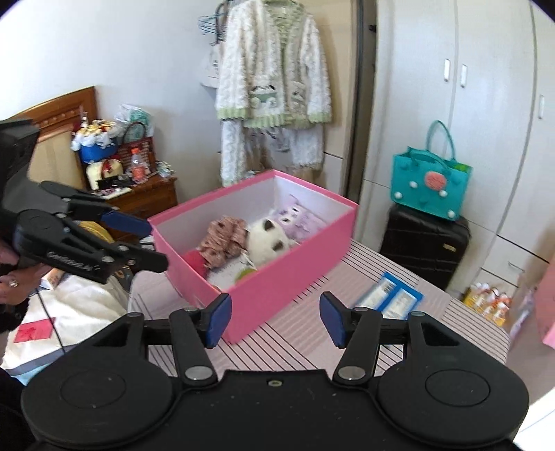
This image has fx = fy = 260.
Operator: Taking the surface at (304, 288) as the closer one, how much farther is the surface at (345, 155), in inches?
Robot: 36.1
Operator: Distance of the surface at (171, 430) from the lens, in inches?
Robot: 1.4
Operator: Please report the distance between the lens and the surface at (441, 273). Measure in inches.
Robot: 34.5
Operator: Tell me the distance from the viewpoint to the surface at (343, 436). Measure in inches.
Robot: 1.4
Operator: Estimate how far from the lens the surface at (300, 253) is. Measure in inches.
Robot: 13.4
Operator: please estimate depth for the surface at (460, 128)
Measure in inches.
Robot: 30.0
